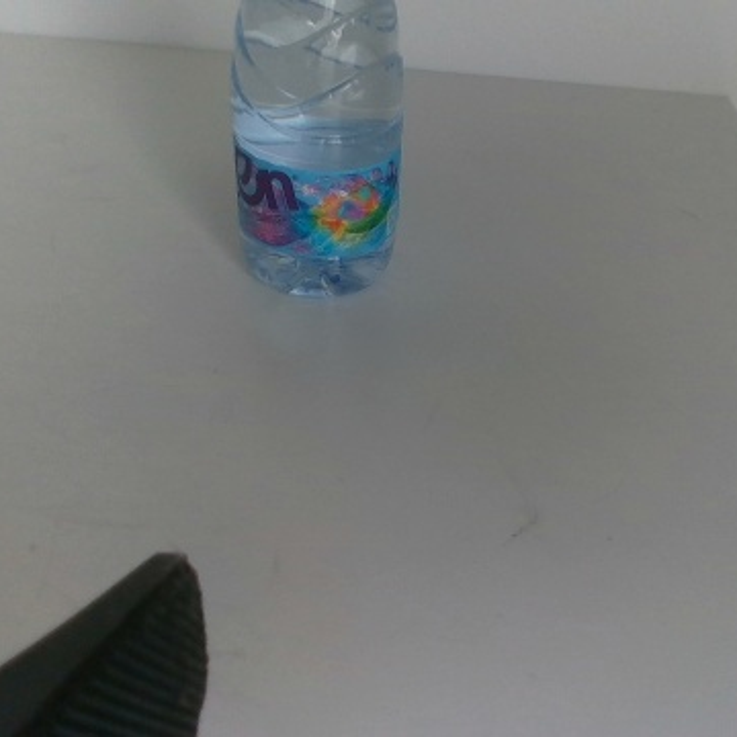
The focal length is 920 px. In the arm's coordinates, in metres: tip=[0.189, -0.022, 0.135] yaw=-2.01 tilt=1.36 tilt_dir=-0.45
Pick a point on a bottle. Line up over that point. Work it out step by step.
Bottle: at (320, 64)
Spot straight below the gripper: below the picture
Error right in the picture ≈ -0.049 m
Error up in the picture ≈ 0.246 m
Picture right, in the arm's axes = (cos(yaw), sin(yaw)) = (cos(-2.01), sin(-2.01)) = (-0.425, -0.905)
Picture up, in the arm's axes = (-sin(yaw), cos(yaw)) = (0.905, -0.425)
Move = error right × picture right + error up × picture up = -0.049 × (-0.425, -0.905) + 0.246 × (0.905, -0.425) = (0.243, -0.060) m
New position = tip + move = (0.189, -0.022) + (0.243, -0.060) = (0.432, -0.082) m
Distance to move = √(0.243² + (-0.060)²) = 0.250 m
Lined up already (within 0.02 m)? 0.250 ≥ 0.02, so no
